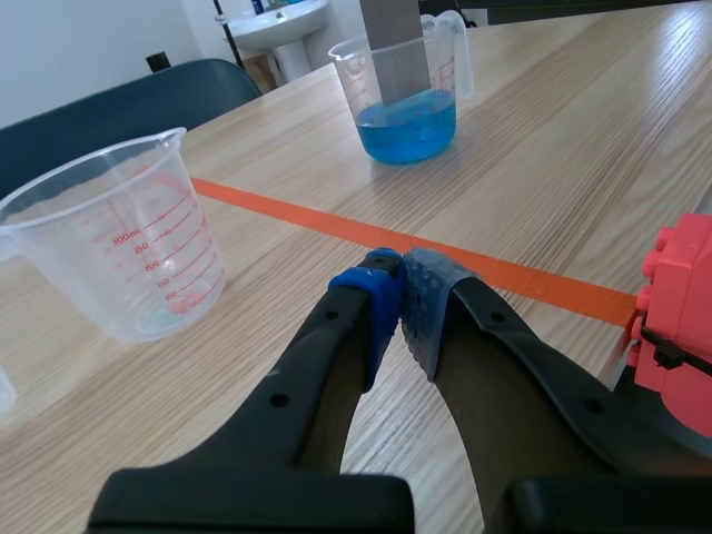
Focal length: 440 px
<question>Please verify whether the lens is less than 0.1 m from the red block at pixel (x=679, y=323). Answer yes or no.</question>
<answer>No</answer>
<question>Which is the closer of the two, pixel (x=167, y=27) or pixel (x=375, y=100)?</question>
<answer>Pixel (x=375, y=100)</answer>
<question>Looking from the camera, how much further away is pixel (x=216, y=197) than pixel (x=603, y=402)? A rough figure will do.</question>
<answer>0.31 m</answer>
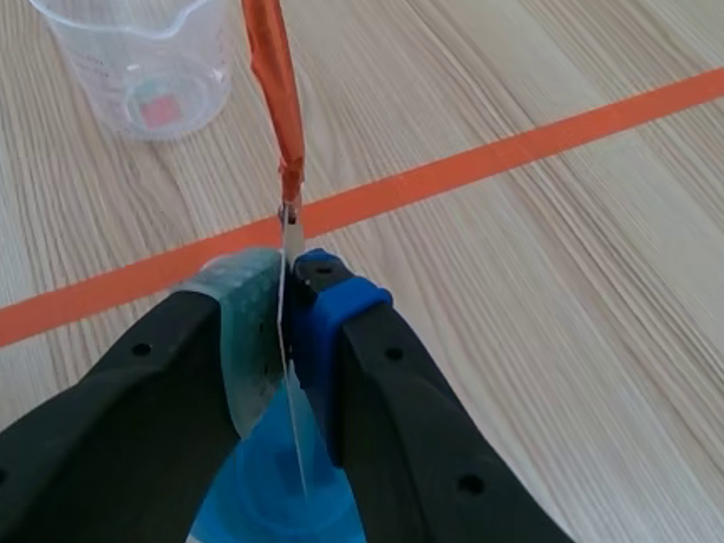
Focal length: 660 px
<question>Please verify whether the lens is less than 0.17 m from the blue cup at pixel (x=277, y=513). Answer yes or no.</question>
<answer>No</answer>
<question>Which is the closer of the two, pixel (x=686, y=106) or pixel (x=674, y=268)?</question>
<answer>Pixel (x=674, y=268)</answer>
